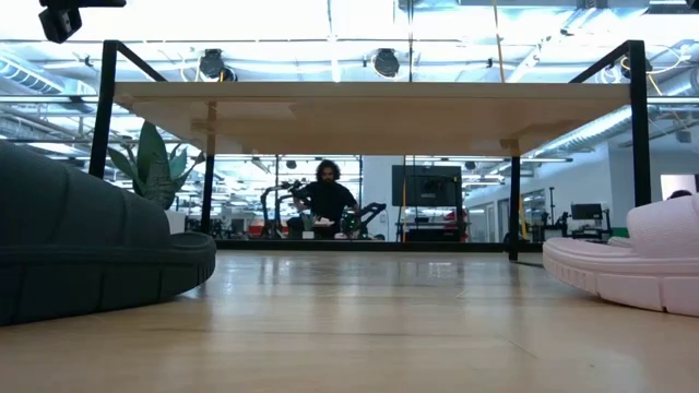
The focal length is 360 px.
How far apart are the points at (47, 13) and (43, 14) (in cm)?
0.5
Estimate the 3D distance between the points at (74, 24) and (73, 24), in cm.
0.1
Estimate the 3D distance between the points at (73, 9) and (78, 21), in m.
0.015
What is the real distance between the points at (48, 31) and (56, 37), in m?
0.010
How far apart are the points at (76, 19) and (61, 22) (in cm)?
2.7
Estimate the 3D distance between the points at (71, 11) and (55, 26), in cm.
5.9
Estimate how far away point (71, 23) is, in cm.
48.7
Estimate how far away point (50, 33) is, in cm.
46.4
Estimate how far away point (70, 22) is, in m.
0.484
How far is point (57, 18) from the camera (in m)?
0.473
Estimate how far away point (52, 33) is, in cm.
46.3
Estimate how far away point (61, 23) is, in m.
0.479
